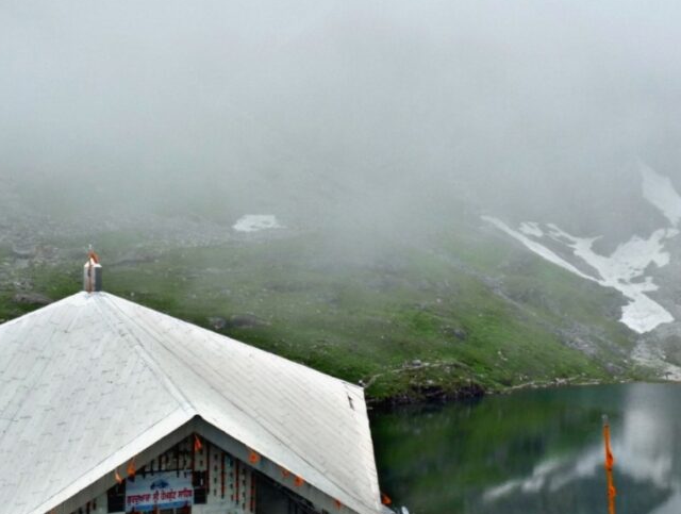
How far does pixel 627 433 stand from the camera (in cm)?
7771

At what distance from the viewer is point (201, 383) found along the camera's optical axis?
26387 millimetres

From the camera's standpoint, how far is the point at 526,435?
7807 centimetres

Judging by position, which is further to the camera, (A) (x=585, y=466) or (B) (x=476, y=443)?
(B) (x=476, y=443)

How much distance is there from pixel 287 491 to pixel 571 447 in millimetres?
51520

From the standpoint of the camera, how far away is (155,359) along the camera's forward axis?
26135 millimetres

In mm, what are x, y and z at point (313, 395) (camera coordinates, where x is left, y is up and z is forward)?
(1151, -5876, 34534)

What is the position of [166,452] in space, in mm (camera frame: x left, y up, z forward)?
(4939, -5570, 23100)

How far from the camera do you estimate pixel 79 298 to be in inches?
1203

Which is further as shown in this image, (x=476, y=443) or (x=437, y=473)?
(x=476, y=443)

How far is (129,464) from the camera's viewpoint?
69.7 feet

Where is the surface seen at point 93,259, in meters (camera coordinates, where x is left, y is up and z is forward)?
(9.32, -0.10, 30.91)

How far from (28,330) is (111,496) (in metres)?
8.85

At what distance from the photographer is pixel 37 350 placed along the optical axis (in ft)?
90.5

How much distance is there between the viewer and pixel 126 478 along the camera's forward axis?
2151 centimetres

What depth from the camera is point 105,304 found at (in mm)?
29815

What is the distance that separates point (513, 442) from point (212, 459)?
5621cm

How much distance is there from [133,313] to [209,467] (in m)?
8.69

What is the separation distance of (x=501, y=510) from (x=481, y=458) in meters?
17.9

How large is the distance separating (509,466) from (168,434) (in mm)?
47746

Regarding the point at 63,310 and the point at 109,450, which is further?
the point at 63,310

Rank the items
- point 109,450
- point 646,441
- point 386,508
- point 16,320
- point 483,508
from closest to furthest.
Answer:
point 109,450
point 16,320
point 386,508
point 483,508
point 646,441

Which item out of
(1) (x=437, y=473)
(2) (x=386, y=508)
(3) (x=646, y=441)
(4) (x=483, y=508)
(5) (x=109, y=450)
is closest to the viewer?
(5) (x=109, y=450)
